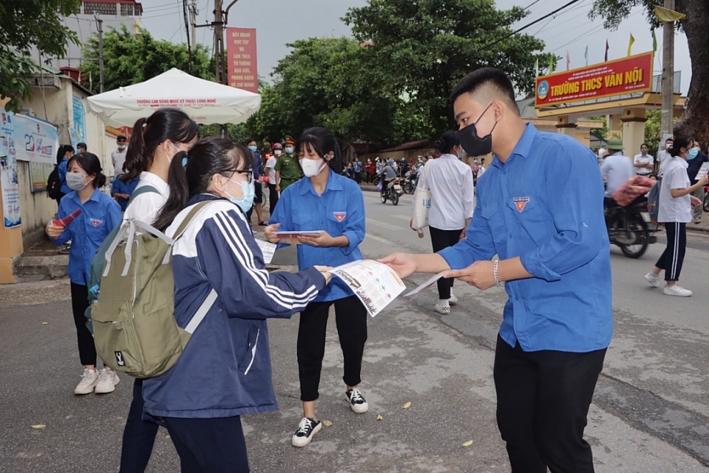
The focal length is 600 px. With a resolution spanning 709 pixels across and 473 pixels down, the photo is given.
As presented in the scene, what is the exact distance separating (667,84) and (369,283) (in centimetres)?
1588

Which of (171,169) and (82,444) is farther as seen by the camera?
(82,444)

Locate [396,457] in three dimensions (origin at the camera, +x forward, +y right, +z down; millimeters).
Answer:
(3262, 230, 1206)

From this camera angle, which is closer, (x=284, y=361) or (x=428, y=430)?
(x=428, y=430)

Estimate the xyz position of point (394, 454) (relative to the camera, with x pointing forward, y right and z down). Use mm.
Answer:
(3297, 220, 1202)

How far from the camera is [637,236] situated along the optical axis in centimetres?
922

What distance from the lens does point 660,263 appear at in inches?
274

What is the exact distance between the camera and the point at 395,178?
2006cm

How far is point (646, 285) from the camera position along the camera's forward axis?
7.32 m

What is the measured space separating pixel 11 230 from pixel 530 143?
24.7 feet

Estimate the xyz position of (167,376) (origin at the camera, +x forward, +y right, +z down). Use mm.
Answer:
(2016, -631, 472)

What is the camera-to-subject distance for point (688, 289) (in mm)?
7016

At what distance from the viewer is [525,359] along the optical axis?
223 centimetres

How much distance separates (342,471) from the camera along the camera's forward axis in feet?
10.3

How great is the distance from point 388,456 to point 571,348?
1.57m

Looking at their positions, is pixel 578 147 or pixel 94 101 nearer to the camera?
pixel 578 147

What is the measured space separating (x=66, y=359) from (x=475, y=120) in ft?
13.7

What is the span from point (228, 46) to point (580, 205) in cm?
1450

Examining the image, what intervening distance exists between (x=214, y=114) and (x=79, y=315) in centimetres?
569

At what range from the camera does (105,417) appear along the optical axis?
12.6 feet

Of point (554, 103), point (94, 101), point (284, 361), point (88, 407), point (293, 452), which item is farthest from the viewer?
point (554, 103)

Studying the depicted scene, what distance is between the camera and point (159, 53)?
32000 mm

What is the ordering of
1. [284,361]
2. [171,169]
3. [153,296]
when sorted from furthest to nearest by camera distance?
[284,361]
[171,169]
[153,296]
